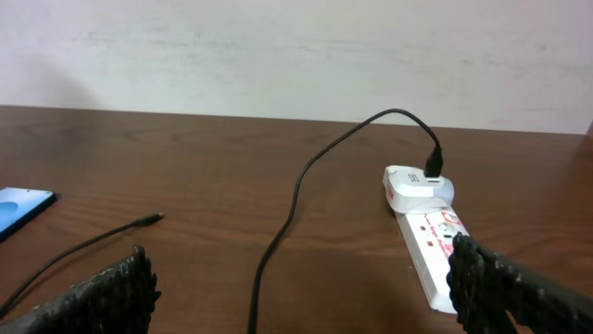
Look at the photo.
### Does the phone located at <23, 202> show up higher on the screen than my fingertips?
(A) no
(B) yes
B

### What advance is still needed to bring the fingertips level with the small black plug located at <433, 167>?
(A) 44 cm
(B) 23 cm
B

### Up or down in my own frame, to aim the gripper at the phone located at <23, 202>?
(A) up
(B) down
B

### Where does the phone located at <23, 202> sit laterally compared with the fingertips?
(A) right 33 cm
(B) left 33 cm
B

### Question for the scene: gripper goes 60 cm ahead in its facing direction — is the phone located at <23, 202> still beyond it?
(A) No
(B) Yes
A

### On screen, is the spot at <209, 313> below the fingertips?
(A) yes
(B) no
A

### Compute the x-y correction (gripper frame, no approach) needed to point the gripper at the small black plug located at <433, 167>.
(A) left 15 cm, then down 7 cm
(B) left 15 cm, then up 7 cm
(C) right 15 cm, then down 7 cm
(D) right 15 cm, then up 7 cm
C

